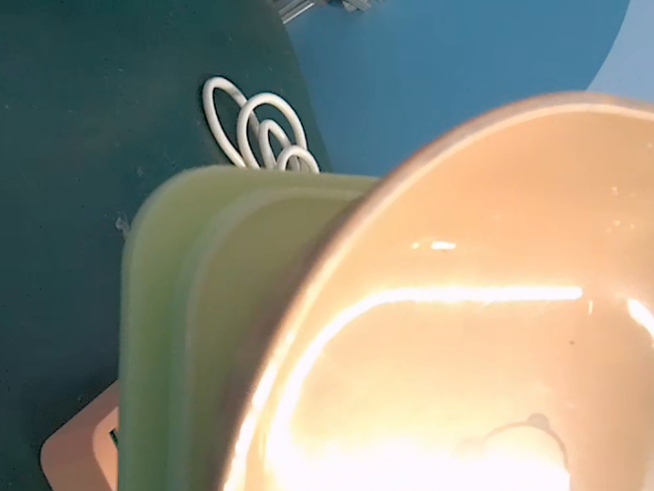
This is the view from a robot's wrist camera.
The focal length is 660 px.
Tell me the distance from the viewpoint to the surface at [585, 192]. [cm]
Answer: I'd estimate 13.7cm.
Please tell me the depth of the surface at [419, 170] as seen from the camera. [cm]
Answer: Approximately 9.4cm.
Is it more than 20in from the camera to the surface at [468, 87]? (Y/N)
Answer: Y
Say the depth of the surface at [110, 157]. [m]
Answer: It's roughly 0.351m from the lens.
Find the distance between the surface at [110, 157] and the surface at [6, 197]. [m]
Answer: They're about 0.084m apart.
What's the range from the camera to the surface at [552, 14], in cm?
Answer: It's about 62.7cm away.
